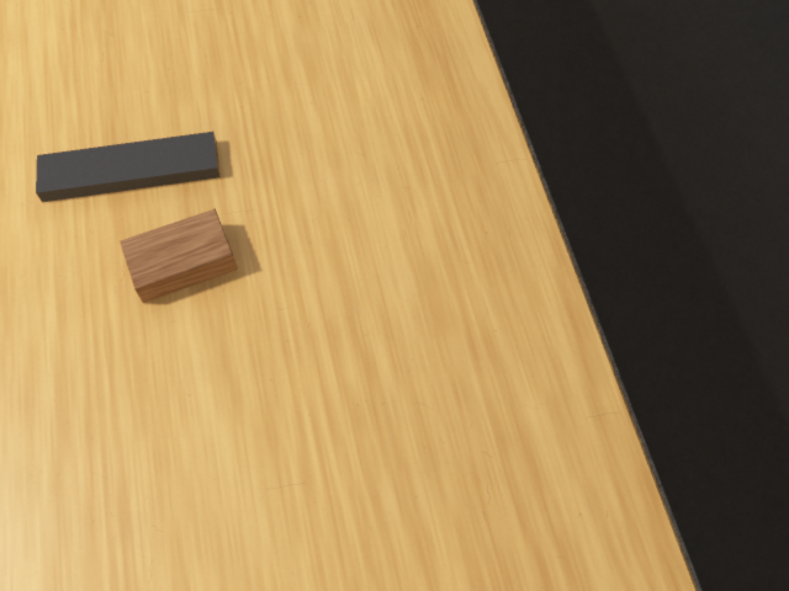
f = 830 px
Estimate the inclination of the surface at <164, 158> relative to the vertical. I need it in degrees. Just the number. 90
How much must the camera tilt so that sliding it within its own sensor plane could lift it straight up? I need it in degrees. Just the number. 63
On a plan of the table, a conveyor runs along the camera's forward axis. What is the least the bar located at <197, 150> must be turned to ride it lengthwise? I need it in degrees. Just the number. 80
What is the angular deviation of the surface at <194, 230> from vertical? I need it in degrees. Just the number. 90
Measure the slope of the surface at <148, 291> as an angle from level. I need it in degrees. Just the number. 89
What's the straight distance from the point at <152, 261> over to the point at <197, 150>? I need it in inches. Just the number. 4
